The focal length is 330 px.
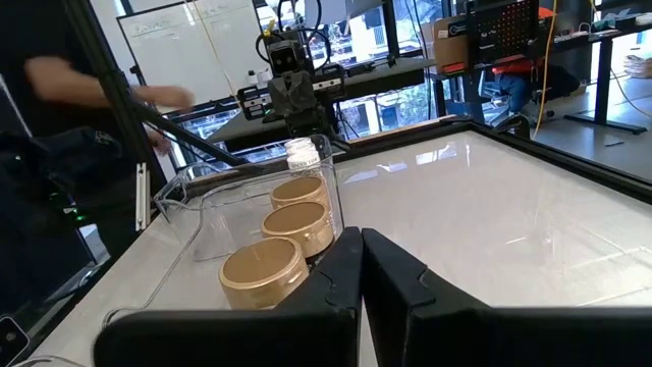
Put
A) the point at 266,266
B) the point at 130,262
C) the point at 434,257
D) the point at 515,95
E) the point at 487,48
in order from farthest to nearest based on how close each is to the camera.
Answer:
the point at 515,95 → the point at 487,48 → the point at 130,262 → the point at 434,257 → the point at 266,266

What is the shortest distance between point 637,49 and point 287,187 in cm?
323.6

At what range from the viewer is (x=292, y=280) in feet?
0.777

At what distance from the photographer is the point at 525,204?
42.0cm

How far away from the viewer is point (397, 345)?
6.6 cm

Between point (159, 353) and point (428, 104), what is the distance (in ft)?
7.802

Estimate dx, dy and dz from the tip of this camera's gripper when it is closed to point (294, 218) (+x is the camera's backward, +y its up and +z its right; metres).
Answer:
(-0.189, -0.012, -0.042)

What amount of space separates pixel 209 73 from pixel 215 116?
38.8cm

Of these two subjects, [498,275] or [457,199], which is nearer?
[498,275]

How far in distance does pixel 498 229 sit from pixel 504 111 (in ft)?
8.344

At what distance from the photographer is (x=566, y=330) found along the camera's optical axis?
0.114 feet

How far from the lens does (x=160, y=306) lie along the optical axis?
392 millimetres

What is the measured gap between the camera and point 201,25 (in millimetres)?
2904

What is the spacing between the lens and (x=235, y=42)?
9.742ft

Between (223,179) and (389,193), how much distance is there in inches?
16.62

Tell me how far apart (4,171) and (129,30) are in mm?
2796

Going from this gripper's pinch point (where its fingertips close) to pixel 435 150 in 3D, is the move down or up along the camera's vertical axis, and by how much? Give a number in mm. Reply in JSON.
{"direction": "up", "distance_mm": 90}

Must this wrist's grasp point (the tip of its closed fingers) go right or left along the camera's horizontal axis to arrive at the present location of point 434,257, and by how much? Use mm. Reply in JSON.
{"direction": "right", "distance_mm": 105}

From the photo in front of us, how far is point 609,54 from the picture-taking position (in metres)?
2.094

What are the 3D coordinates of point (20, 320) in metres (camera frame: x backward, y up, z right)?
(-0.401, -0.165, -0.378)

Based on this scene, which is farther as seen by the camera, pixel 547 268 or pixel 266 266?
pixel 547 268

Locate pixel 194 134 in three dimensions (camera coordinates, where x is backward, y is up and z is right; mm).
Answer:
(-726, 113, -300)

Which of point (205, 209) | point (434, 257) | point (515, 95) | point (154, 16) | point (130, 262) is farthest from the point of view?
point (154, 16)

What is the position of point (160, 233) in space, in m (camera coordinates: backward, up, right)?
(-0.595, -0.088, -0.307)

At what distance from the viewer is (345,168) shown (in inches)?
27.58

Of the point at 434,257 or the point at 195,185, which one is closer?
the point at 434,257

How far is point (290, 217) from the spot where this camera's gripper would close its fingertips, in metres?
0.196
